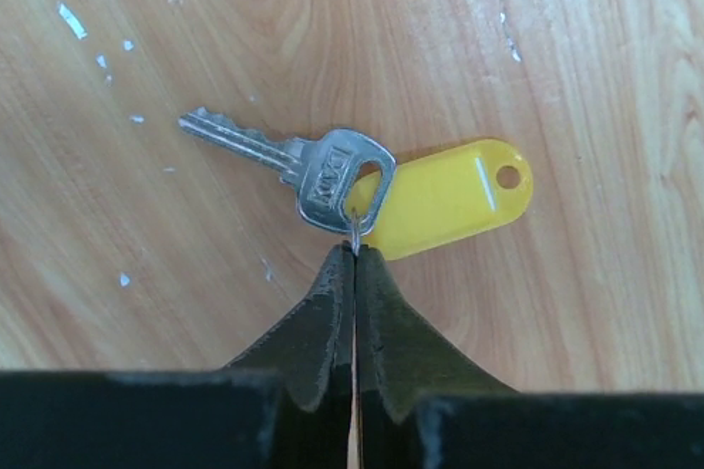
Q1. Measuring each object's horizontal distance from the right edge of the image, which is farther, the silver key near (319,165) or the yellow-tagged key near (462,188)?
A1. The silver key.

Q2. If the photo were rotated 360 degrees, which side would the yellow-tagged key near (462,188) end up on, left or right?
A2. Right.

